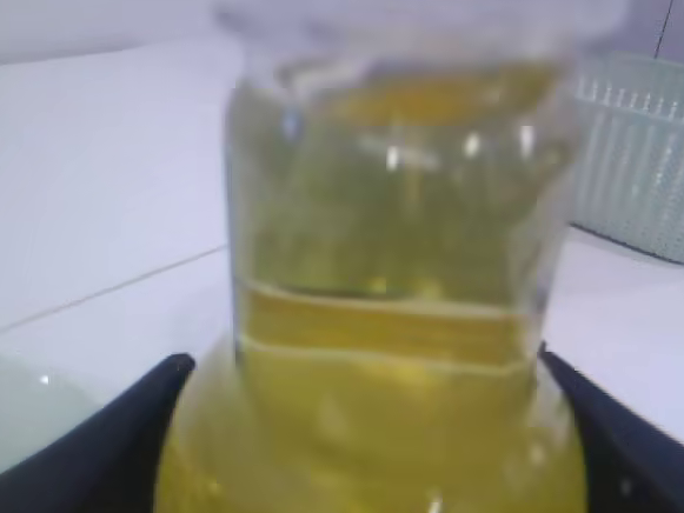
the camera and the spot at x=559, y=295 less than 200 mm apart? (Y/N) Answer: N
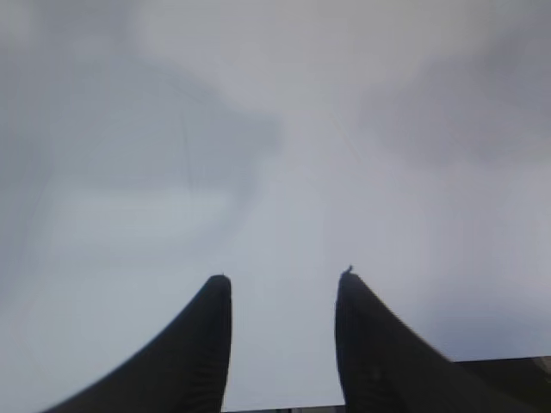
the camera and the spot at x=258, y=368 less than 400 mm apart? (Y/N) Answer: Y
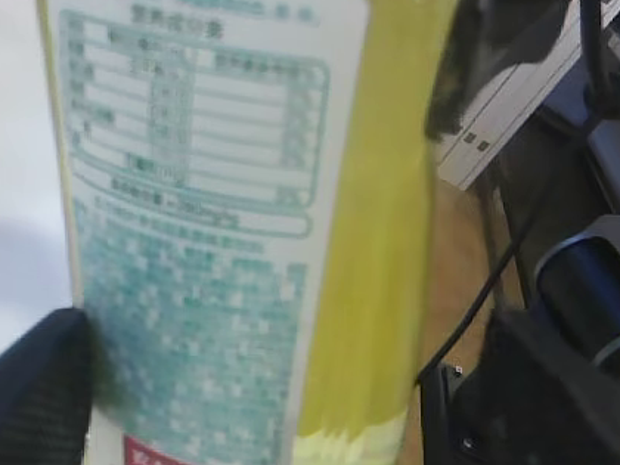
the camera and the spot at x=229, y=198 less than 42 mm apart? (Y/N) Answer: N
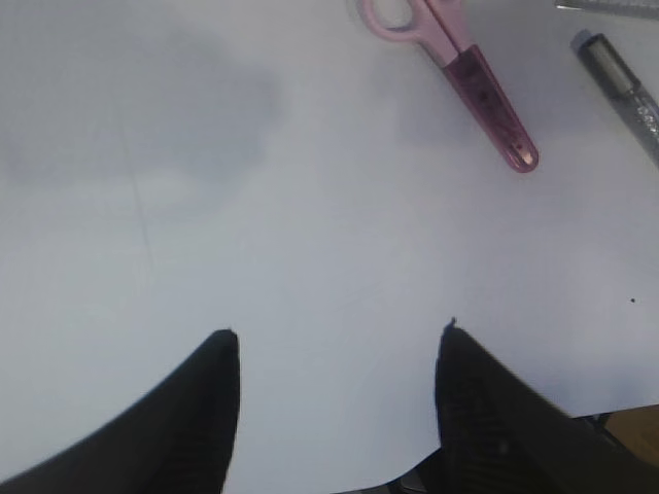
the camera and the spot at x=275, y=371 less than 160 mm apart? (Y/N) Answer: N
